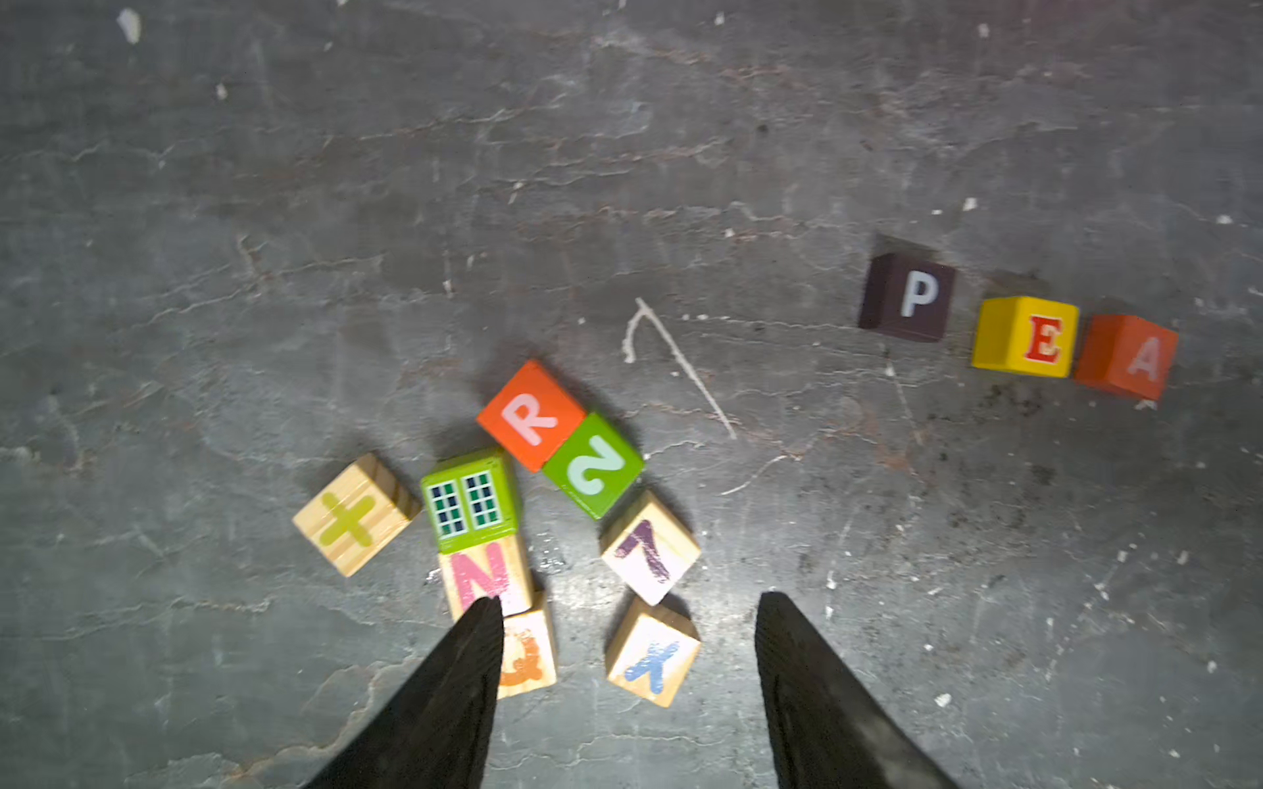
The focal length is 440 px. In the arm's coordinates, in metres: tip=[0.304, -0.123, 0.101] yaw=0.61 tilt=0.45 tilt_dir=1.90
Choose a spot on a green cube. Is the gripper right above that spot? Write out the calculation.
Green cube: pixel (594, 467)
Spot straight below the gripper: (605, 507)
Offset right in the picture ~ -0.004 m
Offset up in the picture ~ 0.015 m
Picture right, in the arm's axes = (cos(yaw), sin(yaw)) = (cos(0.61), sin(0.61)) = (0.820, 0.573)
Picture up, in the arm's axes = (-sin(yaw), cos(yaw)) = (-0.573, 0.820)
Move = offset right * picture right + offset up * picture up = -0.004 * (0.820, 0.573) + 0.015 * (-0.573, 0.820) = (-0.012, 0.010) m
New position = tip + move = (0.304, -0.123) + (-0.012, 0.010) = (0.292, -0.113) m
Distance to move = sqrt((-0.012)**2 + 0.010**2) = 0.016 m
Lined up (within 0.02 m)? 0.016 < 0.02, so yes
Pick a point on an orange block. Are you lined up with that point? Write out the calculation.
Orange block: pixel (1129, 349)
Spot straight below the gripper: (605, 507)
Offset right in the picture ~ 0.233 m
Offset up in the picture ~ 0.057 m
Picture right, in the arm's axes = (cos(yaw), sin(yaw)) = (cos(0.61), sin(0.61)) = (0.820, 0.573)
Picture up, in the arm's axes = (-sin(yaw), cos(yaw)) = (-0.573, 0.820)
Move = offset right * picture right + offset up * picture up = 0.233 * (0.820, 0.573) + 0.057 * (-0.573, 0.820) = (0.158, 0.180) m
New position = tip + move = (0.304, -0.123) + (0.158, 0.180) = (0.462, 0.057) m
Distance to move = sqrt(0.158**2 + 0.180**2) = 0.240 m
Lined up (within 0.02 m)? 0.240 >= 0.02, so no
